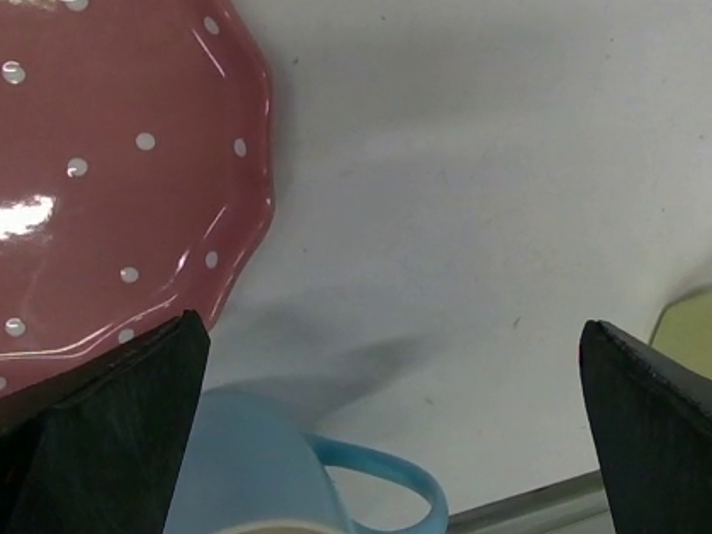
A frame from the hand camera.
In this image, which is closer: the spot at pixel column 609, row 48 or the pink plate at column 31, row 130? The pink plate at column 31, row 130.
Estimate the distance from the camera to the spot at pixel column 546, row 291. 333 mm.
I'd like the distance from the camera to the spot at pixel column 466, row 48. 279 mm.
